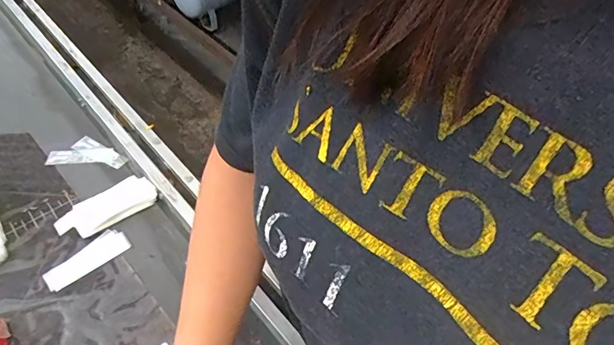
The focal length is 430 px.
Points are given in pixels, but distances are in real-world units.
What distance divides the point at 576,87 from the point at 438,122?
0.052 m

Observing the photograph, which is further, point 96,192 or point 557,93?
point 96,192

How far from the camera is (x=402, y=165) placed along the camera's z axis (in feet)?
0.641

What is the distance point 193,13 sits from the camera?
2.393 meters

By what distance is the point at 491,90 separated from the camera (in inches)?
6.90

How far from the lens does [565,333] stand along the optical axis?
0.531ft

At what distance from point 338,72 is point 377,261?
9.3 centimetres

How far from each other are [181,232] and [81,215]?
139 millimetres

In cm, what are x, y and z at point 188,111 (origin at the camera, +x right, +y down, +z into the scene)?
(-54.2, -27.7, 198.1)

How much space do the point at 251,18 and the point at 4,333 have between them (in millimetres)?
477

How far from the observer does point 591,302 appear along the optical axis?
157 mm

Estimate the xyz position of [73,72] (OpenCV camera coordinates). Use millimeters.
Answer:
(-420, -179, 778)

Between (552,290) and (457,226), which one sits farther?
(457,226)

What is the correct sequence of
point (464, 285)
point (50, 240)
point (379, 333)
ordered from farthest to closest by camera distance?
point (50, 240) → point (379, 333) → point (464, 285)

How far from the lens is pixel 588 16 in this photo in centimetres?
14.7

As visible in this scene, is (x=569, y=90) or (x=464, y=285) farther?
(x=464, y=285)

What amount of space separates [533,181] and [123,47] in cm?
246.1

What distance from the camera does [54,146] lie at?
2.234ft

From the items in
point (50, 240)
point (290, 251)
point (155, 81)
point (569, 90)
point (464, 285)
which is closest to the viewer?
point (569, 90)

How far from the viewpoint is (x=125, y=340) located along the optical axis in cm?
49.5

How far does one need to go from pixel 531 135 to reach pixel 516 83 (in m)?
0.021

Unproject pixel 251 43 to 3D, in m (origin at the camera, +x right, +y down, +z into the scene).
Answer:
(-0.034, -0.080, 0.267)

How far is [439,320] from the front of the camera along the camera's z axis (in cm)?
19.4
